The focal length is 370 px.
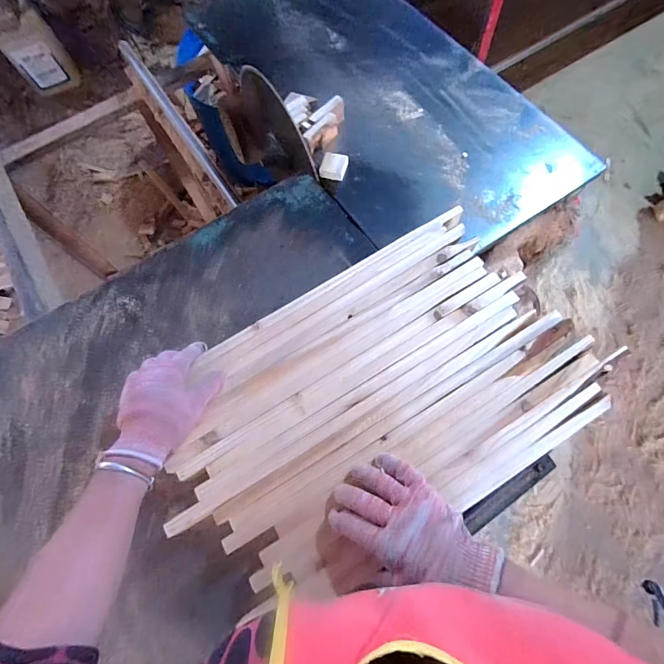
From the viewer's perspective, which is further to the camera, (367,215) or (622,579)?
(622,579)

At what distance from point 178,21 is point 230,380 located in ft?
7.08

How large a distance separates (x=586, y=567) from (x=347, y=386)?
49.46 inches

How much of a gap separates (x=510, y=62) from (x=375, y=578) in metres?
2.50

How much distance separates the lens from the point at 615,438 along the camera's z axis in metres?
1.31

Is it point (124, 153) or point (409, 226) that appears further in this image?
point (124, 153)

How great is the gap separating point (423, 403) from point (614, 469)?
4.108 ft

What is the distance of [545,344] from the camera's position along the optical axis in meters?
0.49

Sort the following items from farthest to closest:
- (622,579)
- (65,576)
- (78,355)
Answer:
(622,579)
(78,355)
(65,576)

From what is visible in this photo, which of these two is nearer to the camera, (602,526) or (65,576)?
(65,576)

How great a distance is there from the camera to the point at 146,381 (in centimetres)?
44.7

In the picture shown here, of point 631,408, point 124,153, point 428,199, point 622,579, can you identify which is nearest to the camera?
point 428,199

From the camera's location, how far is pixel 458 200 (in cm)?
63.2

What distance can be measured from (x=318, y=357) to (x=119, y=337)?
1.034ft

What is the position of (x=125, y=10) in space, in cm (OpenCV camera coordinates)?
(-92.8, -144.7, 166.5)

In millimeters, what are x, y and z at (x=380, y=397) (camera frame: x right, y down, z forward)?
(62, 83, 473)

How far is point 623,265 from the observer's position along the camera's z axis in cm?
160.1

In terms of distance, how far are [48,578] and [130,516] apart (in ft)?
0.26

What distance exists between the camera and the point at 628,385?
1.40m

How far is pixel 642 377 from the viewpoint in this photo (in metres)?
1.41

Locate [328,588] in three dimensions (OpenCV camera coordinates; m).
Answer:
(-0.003, 0.281, 0.405)

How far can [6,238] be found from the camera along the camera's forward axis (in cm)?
71.1

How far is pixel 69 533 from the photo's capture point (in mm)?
332
